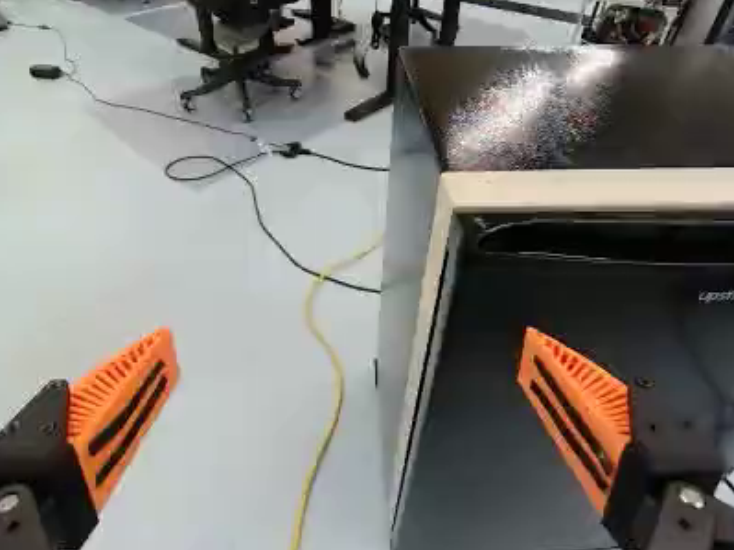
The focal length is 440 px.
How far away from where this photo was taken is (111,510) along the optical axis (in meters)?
0.895

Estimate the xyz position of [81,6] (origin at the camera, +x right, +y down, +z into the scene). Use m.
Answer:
(-2.598, -2.447, 3.711)

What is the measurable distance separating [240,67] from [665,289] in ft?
8.309

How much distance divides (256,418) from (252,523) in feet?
0.729

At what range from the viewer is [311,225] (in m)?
1.578

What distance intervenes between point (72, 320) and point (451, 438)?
46.07 inches

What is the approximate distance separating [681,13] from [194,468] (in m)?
3.387

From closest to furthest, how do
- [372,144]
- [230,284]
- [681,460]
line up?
1. [681,460]
2. [230,284]
3. [372,144]

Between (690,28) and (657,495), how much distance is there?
11.509ft

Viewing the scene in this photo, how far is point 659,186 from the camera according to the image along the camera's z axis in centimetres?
36.5

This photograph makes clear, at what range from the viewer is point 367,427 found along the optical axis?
1046mm

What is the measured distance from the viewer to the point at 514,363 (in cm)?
42.8

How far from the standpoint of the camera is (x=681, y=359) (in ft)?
1.438

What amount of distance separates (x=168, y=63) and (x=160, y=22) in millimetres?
1030

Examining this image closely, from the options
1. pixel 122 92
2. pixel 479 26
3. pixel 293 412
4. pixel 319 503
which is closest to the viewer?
pixel 319 503

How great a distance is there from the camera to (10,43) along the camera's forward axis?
2958 millimetres

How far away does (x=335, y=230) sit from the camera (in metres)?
1.561

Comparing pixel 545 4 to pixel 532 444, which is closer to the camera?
pixel 532 444

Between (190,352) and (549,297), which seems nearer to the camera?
(549,297)

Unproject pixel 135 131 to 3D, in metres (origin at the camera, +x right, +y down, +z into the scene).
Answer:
(-1.136, -0.704, 2.060)

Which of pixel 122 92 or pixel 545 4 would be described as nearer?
pixel 122 92

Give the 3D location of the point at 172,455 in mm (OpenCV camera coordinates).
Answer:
(-432, 396, 979)

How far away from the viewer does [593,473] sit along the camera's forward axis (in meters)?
0.137
